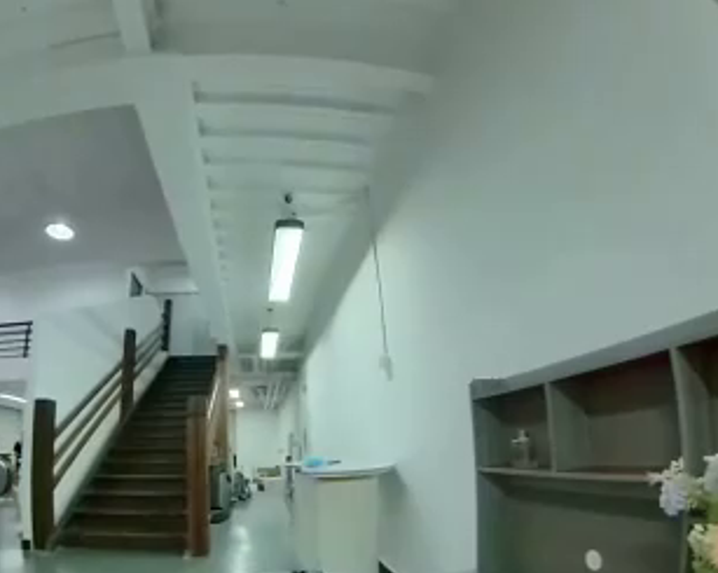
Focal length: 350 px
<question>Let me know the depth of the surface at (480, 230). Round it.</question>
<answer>Roughly 1.28 metres from the viewpoint.</answer>
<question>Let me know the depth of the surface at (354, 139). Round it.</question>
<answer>Roughly 2.19 metres from the viewpoint.</answer>
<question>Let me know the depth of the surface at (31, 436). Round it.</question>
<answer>Roughly 1.92 metres from the viewpoint.</answer>
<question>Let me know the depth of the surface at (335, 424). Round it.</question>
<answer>Roughly 3.13 metres from the viewpoint.</answer>
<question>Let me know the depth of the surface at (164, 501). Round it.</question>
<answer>Roughly 2.34 metres from the viewpoint.</answer>
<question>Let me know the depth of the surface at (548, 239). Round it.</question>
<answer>Roughly 0.96 metres from the viewpoint.</answer>
